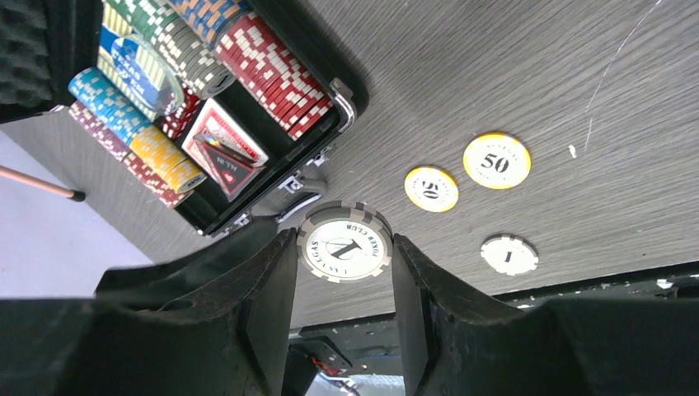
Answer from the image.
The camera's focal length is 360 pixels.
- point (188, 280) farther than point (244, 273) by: 11.7 centimetres
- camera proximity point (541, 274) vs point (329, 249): point (329, 249)
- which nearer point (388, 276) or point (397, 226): point (397, 226)
